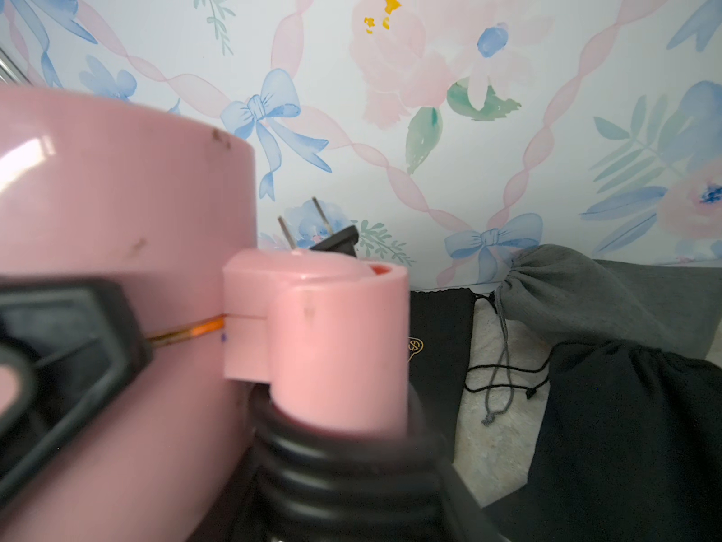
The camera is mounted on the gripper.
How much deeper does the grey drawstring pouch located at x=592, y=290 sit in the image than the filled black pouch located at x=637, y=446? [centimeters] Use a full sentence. The camera's distance to the grey drawstring pouch located at x=592, y=290 is greater than its distance to the filled black pouch located at x=637, y=446 by 13.8 cm.
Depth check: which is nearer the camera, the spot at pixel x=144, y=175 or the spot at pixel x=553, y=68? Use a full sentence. Comparing the spot at pixel x=144, y=175 and the spot at pixel x=553, y=68, the smaller distance from the camera belongs to the spot at pixel x=144, y=175.
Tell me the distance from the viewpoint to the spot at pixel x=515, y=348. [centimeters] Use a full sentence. The spot at pixel x=515, y=348 appears at a camera distance of 45.3 cm.
